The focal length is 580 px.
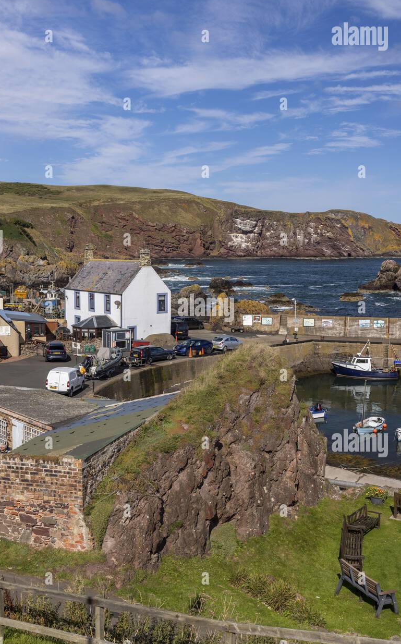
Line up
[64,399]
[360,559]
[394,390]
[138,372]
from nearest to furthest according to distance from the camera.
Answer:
[360,559]
[64,399]
[138,372]
[394,390]

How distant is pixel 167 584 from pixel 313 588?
4902 millimetres

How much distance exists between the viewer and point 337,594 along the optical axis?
17.3m

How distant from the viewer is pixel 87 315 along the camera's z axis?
5108cm

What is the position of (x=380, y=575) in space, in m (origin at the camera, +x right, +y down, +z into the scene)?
(5.87, 8.24, 18.77)

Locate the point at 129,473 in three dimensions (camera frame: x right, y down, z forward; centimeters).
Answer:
(-206, 439, 1679)

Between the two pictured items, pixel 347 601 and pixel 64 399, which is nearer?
pixel 347 601

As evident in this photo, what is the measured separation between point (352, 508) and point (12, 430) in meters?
14.2

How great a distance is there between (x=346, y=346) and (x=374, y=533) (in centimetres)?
4055

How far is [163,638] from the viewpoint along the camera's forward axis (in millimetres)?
11120

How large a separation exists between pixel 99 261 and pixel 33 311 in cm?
1165

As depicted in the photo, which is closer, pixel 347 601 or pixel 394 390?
pixel 347 601

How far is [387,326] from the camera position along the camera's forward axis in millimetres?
63189

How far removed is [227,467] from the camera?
810 inches

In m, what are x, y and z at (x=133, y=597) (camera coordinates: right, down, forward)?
(-1.67, 6.91, 14.52)

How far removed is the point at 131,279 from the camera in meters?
48.4

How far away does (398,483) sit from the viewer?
28.3 meters

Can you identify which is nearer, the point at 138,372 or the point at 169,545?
the point at 169,545

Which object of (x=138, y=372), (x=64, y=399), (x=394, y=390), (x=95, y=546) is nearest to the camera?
(x=95, y=546)

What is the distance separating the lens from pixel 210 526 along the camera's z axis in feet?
63.4

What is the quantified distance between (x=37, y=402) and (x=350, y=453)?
782 inches

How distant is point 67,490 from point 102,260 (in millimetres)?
41082

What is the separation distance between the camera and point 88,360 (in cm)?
3919
